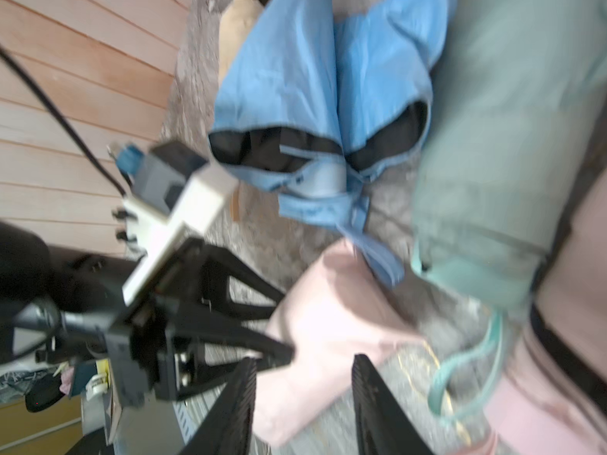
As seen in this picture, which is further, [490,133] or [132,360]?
[132,360]

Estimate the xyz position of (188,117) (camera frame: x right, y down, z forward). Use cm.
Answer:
(-19.4, -17.3, 44.2)

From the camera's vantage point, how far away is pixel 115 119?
0.493 metres

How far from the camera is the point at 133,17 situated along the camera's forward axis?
1.437 feet

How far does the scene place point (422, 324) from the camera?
16.5 centimetres

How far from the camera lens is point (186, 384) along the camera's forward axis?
0.520 ft

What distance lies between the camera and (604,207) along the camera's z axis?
92 mm

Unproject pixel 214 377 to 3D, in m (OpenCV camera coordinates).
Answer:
(-0.057, 0.089, 0.168)

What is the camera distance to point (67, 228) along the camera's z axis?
0.547m

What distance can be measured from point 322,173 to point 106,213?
0.599 metres

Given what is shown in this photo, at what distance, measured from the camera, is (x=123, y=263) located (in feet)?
0.572

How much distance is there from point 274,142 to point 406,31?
0.094 metres

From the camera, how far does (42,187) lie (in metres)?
0.486

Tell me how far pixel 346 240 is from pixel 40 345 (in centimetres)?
21.2

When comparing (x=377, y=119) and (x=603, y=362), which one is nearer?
(x=603, y=362)

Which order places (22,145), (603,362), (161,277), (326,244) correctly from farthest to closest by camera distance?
(22,145)
(326,244)
(161,277)
(603,362)

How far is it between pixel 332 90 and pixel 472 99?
0.085 m

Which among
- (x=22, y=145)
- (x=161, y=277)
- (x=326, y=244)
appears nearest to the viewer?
(x=161, y=277)

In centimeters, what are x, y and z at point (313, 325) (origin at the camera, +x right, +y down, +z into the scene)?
(0.6, 5.8, 16.5)

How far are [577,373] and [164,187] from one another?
0.627 feet

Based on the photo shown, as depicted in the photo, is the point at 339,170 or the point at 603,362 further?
the point at 339,170

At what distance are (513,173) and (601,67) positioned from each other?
40 millimetres

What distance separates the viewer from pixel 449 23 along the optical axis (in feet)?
0.401
